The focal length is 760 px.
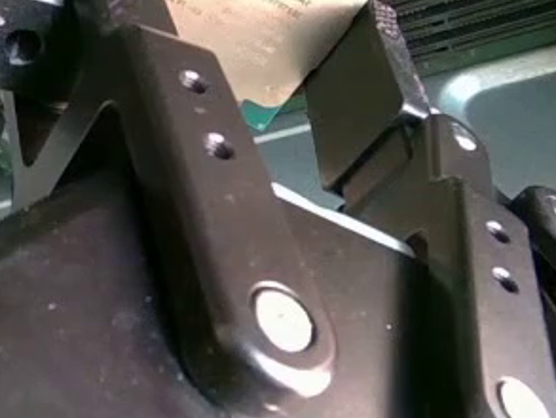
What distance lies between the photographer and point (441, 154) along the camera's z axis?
11.0cm

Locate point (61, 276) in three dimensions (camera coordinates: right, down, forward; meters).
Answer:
(-0.018, 0.005, 0.060)

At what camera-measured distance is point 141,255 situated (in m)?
0.067

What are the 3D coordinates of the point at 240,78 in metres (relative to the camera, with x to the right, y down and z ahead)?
(-0.008, -0.025, 0.148)

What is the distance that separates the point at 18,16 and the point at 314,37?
6.4 cm

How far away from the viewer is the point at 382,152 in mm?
124

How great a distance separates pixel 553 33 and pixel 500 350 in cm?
19.7

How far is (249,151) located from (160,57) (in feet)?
0.046

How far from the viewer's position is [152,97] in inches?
2.94

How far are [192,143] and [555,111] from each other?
0.636 feet

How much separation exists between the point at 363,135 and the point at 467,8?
0.417ft

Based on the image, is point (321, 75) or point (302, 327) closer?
point (302, 327)

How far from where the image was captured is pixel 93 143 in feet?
0.282

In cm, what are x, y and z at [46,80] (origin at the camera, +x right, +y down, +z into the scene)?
(-3.2, -1.8, 10.2)

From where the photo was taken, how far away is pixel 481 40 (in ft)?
0.809

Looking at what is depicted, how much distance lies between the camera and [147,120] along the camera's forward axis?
0.243ft

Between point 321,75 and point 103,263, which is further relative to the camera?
point 321,75

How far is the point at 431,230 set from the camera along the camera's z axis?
96 mm

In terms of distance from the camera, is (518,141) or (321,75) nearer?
(321,75)

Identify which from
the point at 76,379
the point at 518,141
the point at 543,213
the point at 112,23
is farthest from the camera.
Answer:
the point at 518,141

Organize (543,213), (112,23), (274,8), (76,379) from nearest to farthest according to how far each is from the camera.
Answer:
(76,379) < (112,23) < (543,213) < (274,8)

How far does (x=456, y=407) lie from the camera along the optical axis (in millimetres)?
68
